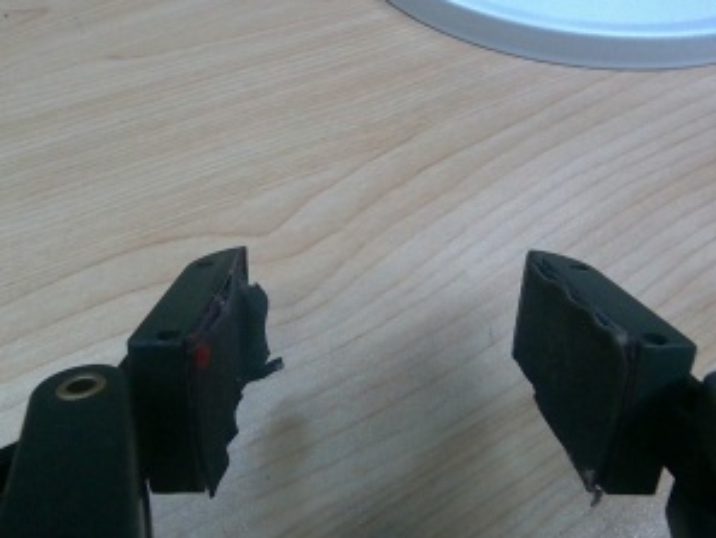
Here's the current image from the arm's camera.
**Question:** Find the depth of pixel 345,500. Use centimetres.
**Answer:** 10.9 centimetres

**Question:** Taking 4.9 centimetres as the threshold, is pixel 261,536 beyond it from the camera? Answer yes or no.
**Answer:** yes

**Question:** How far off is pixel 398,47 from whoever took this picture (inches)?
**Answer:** 7.9 inches

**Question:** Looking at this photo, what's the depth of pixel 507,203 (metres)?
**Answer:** 0.155 metres

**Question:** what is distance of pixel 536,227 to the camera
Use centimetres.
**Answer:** 15.0 centimetres

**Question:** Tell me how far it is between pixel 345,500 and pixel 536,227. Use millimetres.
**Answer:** 90 millimetres

